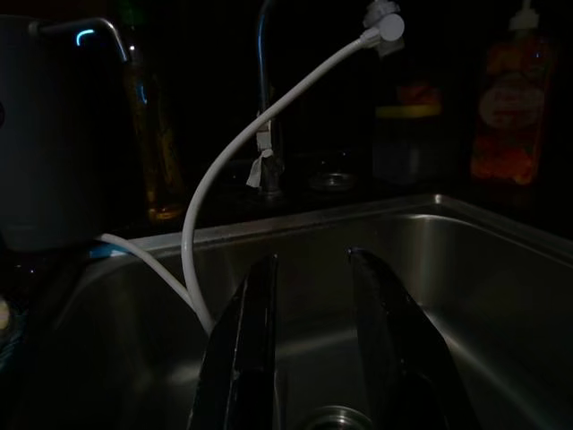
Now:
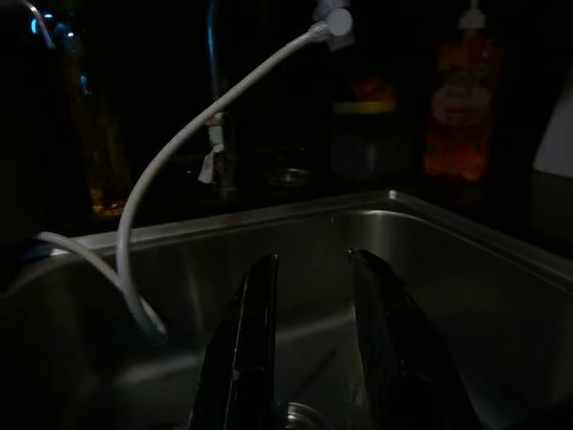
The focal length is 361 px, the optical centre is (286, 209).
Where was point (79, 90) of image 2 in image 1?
[138, 100]
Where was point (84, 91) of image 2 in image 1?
[143, 100]
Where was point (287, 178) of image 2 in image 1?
[331, 182]
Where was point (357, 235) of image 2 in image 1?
[402, 239]
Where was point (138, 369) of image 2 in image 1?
[188, 368]
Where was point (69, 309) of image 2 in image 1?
[128, 308]
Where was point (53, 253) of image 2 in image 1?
[113, 254]
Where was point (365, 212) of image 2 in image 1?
[410, 216]
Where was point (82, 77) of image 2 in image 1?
[141, 87]
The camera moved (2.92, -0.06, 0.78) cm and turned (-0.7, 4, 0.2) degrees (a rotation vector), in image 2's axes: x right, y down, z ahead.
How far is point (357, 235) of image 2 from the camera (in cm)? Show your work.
In image 1: (402, 239)
Lens distortion: small
Without the rotation = (402, 239) rotated by (0.7, -4, -0.2) degrees = (375, 234)
Disparity in x = 375 − 357 = 18 px
Pixels from centre = 375 − 286 = 89 px
Depth = (focal length × move right − pixels from centre × move ahead) ÷ disparity = (361 × 2.92 − 89 × 0.78) ÷ 18 = (1054.12 − 69.42) ÷ 18 = 984.7 ÷ 18 = 54.7 cm
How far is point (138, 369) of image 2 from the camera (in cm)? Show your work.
In image 1: (188, 368)
Lens distortion: small
Without the rotation = (188, 368) rotated by (0.7, -4, -0.2) degrees = (162, 367)
Disparity in x = 162 − 138 = 24 px
Pixels from centre = 162 − 286 = -124 px
Depth = (focal length × move right − pixels from centre × move ahead) ÷ disparity = (361 × 2.92 − (-124) × 0.78) ÷ 24 = (1054.12 − (-96.72)) ÷ 24 = 1150.84 ÷ 24 = 48.0 cm
